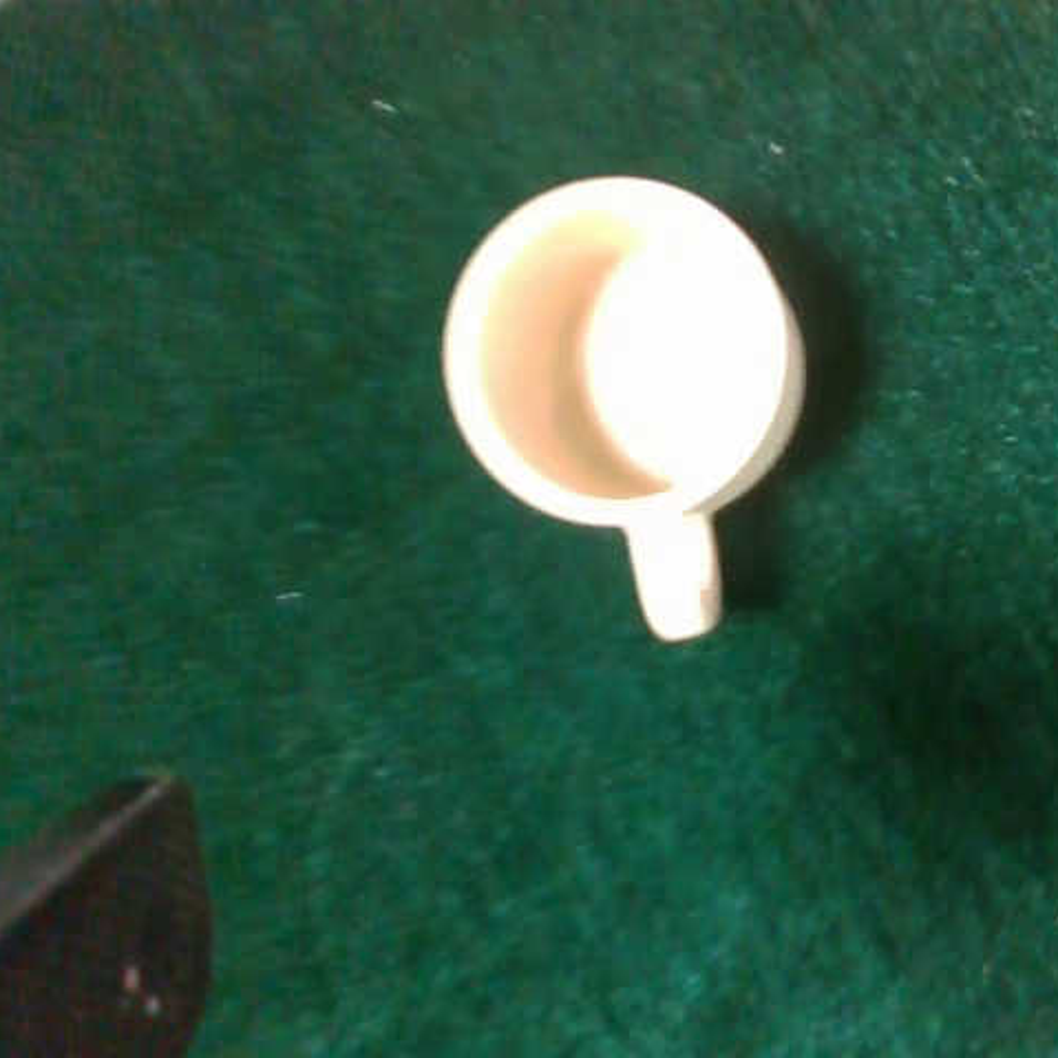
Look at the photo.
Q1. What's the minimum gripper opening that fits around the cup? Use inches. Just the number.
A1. 1.9

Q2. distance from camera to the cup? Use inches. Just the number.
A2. 7.6

